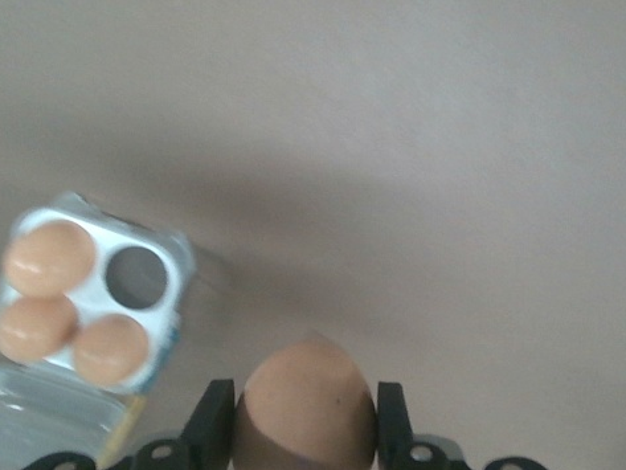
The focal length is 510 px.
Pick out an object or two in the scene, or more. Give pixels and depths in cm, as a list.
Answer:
- egg (305, 437): 13.9 cm

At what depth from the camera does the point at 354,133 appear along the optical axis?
1.062ft

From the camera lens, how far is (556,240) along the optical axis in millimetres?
330

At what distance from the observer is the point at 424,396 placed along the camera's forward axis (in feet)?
1.17

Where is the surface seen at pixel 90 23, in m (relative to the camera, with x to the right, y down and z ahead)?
(-0.137, -0.131, 0.319)

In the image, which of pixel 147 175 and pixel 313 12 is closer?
pixel 313 12

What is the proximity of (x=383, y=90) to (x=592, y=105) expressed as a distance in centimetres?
13.3

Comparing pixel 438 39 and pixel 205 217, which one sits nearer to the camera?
pixel 438 39

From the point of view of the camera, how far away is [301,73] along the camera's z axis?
318 mm

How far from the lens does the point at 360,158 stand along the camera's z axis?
326mm

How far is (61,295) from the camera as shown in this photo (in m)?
0.30

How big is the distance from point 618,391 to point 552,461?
0.227ft

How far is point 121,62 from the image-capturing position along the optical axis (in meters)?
0.32

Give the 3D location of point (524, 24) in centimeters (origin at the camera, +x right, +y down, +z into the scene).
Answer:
(13.1, -13.0, 30.5)

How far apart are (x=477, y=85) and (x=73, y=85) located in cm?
25.4

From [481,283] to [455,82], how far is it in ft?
0.43

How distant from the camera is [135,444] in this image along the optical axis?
1.220 feet
